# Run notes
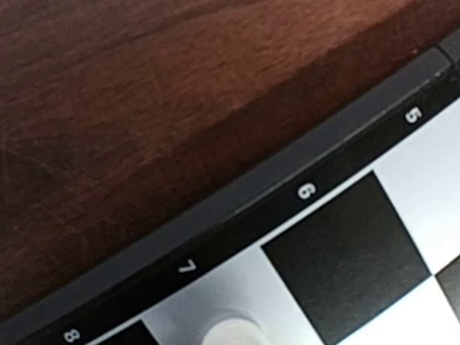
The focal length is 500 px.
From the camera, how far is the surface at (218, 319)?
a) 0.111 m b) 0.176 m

a

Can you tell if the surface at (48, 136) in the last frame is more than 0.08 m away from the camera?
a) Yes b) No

a

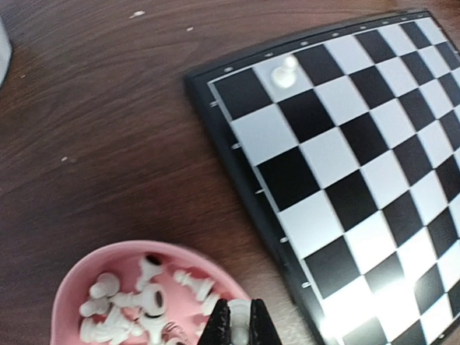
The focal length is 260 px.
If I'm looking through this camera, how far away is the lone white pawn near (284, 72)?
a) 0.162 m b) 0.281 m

a

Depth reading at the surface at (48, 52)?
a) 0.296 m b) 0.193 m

b

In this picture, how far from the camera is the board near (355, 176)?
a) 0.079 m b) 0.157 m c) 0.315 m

b

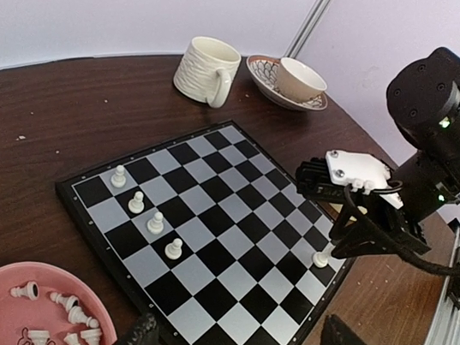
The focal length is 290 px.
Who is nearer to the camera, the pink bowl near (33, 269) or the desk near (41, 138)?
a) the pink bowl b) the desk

a

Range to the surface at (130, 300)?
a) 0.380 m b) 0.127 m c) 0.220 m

c

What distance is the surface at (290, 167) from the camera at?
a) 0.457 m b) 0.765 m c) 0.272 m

a

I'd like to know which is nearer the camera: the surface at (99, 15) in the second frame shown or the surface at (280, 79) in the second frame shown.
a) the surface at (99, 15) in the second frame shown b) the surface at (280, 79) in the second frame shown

b

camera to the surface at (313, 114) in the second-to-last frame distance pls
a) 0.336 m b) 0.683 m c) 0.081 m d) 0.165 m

d

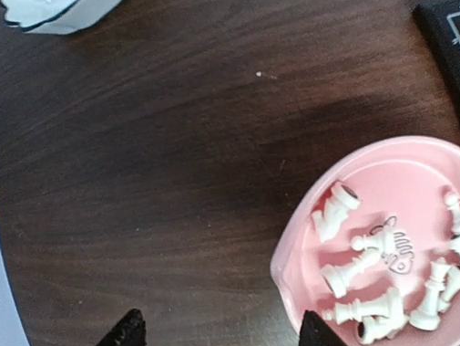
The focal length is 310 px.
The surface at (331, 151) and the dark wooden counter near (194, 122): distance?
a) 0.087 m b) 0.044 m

a

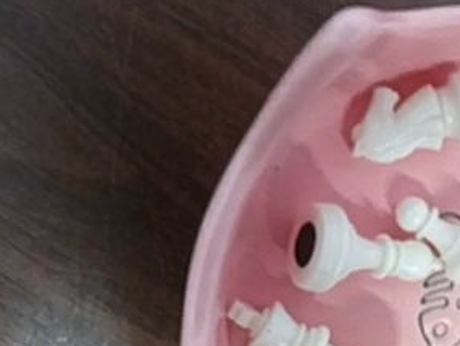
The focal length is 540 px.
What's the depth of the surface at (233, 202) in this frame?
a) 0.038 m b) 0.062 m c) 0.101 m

c

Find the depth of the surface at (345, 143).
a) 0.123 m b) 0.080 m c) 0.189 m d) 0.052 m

a

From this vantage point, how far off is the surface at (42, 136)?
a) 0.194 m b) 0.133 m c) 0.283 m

b

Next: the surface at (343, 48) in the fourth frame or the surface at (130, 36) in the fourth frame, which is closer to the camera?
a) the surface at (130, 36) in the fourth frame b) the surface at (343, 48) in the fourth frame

b

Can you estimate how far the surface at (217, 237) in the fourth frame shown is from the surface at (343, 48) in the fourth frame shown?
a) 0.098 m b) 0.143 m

b

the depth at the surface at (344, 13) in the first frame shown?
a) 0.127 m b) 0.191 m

a

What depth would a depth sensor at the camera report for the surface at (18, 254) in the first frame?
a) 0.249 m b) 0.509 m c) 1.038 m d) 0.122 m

d

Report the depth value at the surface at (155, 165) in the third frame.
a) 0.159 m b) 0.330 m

b

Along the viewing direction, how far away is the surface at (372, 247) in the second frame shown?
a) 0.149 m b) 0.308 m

a

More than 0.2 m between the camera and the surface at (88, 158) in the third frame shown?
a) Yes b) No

a

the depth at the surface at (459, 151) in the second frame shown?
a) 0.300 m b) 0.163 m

b

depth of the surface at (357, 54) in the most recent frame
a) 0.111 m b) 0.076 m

a

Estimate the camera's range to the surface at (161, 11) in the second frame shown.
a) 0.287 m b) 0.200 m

b

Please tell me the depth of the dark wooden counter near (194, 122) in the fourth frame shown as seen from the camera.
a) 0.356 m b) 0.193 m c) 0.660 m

b

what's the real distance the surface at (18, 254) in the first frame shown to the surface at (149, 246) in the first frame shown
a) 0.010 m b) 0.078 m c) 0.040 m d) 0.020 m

c

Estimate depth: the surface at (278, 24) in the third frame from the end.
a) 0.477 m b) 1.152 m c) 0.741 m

c

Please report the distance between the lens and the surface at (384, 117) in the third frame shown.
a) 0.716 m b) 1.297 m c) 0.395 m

a

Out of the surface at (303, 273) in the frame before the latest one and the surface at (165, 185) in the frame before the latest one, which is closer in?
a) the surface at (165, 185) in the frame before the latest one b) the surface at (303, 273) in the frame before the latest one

b

